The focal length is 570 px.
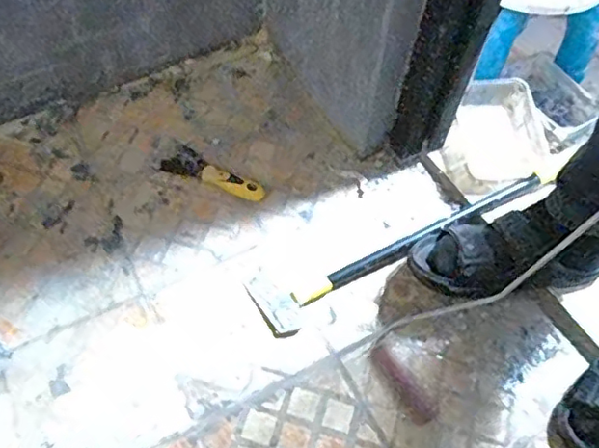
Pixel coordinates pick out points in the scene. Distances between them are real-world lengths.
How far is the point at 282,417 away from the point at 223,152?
1.433 feet

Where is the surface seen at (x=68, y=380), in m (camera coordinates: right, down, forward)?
(-0.298, 0.202, 0.736)

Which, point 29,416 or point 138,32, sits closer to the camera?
point 29,416

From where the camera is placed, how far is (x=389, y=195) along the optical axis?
0.933 meters

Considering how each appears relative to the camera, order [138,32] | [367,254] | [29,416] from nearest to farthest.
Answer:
[29,416] → [367,254] → [138,32]

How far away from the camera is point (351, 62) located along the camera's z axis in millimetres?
856

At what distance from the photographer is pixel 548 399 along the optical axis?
2.486ft

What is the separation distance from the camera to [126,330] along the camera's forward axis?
780 millimetres

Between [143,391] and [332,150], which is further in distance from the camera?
[332,150]

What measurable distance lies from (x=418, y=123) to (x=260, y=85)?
324mm

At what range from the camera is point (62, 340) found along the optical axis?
2.511ft

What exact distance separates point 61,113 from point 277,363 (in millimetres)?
567

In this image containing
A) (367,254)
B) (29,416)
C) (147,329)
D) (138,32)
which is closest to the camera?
(29,416)

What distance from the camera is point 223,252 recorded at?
0.853 m

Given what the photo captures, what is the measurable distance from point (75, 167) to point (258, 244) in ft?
1.089

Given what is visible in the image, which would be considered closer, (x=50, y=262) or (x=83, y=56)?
(x=50, y=262)

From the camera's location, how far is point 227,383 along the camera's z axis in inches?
29.42

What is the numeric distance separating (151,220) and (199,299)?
0.492 ft

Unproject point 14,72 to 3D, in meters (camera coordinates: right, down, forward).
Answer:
(-0.452, -0.241, 0.887)

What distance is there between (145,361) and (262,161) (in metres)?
0.372

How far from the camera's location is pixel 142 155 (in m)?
0.937

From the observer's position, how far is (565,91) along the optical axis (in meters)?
1.001

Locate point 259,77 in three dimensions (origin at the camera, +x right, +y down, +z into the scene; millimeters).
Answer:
(-74, -275, 1065)
